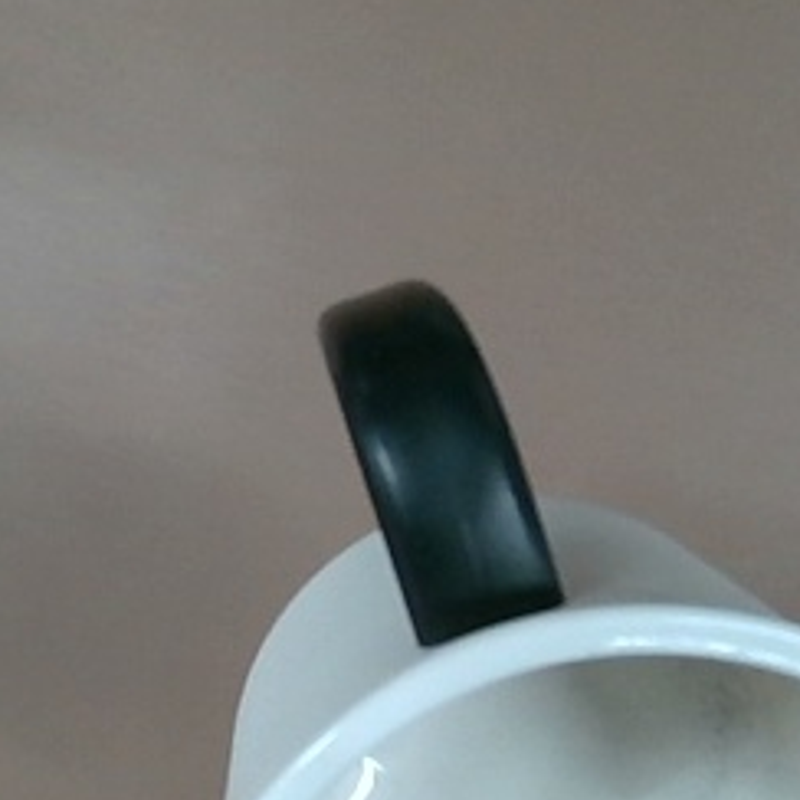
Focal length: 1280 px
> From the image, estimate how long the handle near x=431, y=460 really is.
38mm
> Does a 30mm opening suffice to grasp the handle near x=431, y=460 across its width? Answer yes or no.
yes
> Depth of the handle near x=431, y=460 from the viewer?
132mm
